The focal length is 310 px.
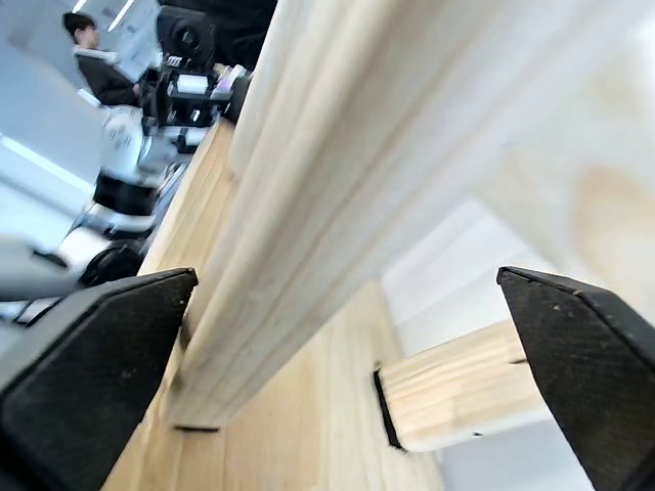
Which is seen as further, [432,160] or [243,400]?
[243,400]

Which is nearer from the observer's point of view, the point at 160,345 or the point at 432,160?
the point at 432,160

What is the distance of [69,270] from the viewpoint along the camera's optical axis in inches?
14.13

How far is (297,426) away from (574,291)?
5.37 inches

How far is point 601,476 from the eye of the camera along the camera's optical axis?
0.060 metres

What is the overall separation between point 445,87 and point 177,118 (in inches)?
13.27

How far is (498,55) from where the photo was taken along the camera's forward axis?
0.129ft

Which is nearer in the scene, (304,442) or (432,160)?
(432,160)

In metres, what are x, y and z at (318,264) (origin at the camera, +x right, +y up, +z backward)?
(-0.005, -0.001, -0.063)

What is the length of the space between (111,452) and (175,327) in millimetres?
29

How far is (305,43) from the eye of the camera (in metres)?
0.045

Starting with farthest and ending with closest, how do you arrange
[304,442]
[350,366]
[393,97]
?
[350,366], [304,442], [393,97]

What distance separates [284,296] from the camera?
0.070 metres

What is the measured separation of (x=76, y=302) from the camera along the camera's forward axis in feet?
0.207

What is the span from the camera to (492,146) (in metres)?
0.048

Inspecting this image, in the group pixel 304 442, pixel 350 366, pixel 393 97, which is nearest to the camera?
pixel 393 97

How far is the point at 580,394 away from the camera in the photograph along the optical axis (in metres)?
0.066

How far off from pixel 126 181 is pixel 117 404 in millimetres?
370

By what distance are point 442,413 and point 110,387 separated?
0.158 metres

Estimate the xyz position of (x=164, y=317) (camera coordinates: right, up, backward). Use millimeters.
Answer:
(-45, -15, -79)

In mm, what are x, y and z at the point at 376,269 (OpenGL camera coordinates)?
(7, -2, -65)

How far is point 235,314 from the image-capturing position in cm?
7.5

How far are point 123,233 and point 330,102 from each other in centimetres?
43.6
